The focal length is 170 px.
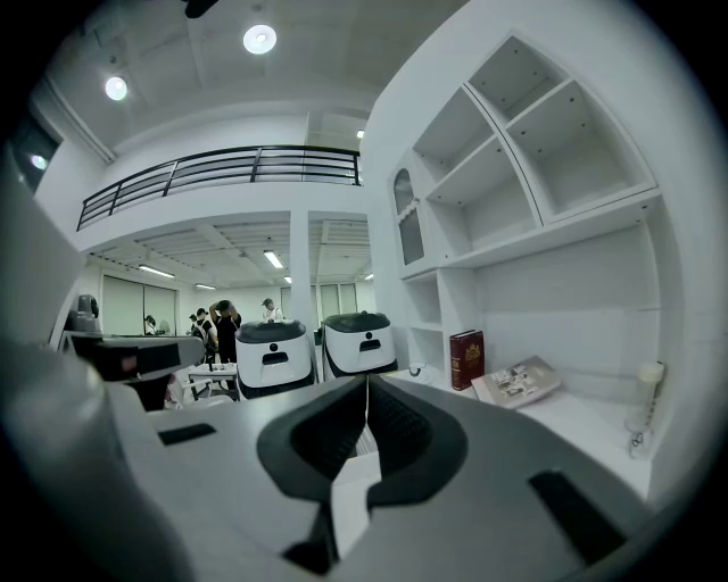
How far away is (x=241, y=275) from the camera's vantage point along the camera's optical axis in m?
4.47

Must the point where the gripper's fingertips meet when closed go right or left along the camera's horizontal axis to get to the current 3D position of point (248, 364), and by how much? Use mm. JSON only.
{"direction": "left", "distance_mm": 783}

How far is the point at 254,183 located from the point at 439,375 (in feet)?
9.43

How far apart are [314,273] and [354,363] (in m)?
3.68

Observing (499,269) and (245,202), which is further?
(245,202)

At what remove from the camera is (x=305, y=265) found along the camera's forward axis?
79.71 inches

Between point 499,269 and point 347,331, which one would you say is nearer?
point 499,269

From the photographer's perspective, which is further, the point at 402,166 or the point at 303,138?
the point at 303,138

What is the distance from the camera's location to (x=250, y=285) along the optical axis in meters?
4.89

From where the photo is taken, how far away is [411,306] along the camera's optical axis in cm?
93.8

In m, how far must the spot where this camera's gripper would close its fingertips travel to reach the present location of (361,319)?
1.22

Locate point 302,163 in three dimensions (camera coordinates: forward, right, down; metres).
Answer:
(2.330, -1.037, -2.046)

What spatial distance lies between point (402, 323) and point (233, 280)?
5380 millimetres

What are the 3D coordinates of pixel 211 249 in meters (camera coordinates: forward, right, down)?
(3.012, -3.446, -0.881)

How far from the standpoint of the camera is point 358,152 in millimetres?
2616

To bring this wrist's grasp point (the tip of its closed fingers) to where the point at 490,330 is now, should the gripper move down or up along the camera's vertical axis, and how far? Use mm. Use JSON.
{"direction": "down", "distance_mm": 139}

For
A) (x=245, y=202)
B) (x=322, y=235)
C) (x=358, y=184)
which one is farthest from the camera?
(x=322, y=235)

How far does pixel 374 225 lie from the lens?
6.767 ft

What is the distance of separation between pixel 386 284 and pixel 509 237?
4.447ft

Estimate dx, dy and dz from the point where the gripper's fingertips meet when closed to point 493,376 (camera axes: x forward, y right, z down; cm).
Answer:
(40.1, 47.4, 27.0)

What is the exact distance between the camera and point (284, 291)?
17.159 ft

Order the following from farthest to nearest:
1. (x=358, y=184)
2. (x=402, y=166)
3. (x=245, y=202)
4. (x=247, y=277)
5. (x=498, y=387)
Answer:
1. (x=247, y=277)
2. (x=358, y=184)
3. (x=245, y=202)
4. (x=402, y=166)
5. (x=498, y=387)

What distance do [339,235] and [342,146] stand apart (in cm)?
222.5

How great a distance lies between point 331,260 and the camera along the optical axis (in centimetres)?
443.8

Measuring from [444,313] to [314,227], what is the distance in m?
2.89

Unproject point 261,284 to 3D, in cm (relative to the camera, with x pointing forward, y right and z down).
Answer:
(492.9, -330.3, -13.6)

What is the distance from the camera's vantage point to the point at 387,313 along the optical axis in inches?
73.92
